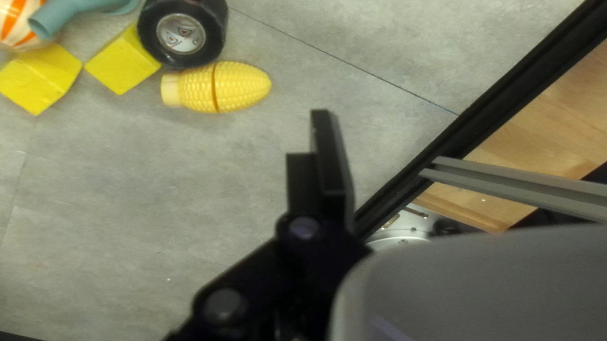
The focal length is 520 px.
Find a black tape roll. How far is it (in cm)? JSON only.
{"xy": [185, 12], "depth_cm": 32.2}
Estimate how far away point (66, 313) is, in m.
0.67
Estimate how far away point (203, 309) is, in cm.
9.4
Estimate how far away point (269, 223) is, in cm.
52.7
